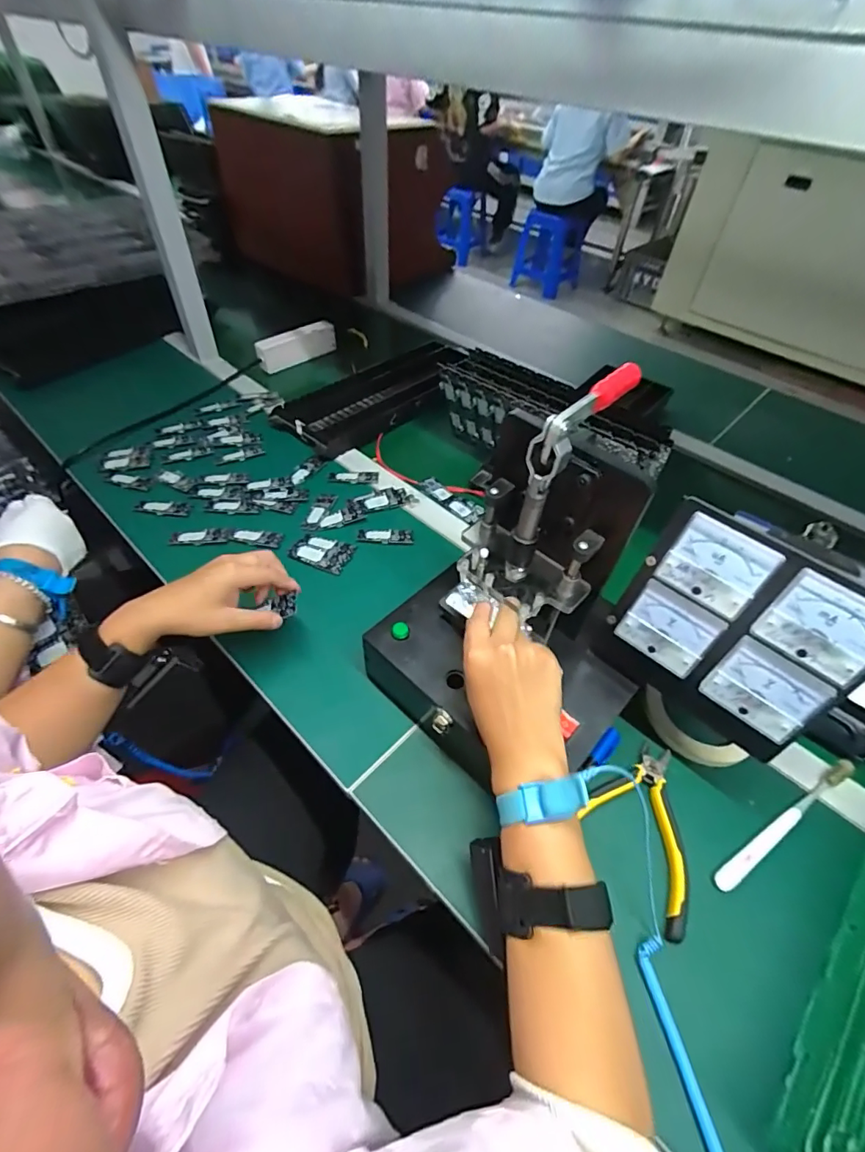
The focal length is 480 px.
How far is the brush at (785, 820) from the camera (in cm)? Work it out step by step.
Edges: (716, 889), (847, 760)
Physical size parallel to the image plane ≈ 16.1 cm
Size in pixels = sqrt((847 - 716)^2 + (889 - 760)^2) = 184 px
Distance from the camera = focal length * physical size / size in pixels = 480 * 16.1 / 184 = 42.0 cm
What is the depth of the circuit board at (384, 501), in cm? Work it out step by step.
Edges: (362, 505), (408, 494)
Physical size parallel to the image plane ≈ 6.7 cm
Size in pixels = sqrt((408 - 362)^2 + (505 - 494)^2) = 47 px
Distance from the camera = focal length * physical size / size in pixels = 480 * 6.7 / 47 = 68.4 cm
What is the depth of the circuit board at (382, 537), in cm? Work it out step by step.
Edges: (357, 537), (412, 537)
Physical size parallel to the image plane ≈ 7.1 cm
Size in pixels = 412 - 357 = 55 px
Distance from the camera = focal length * physical size / size in pixels = 480 * 7.1 / 55 = 62.0 cm
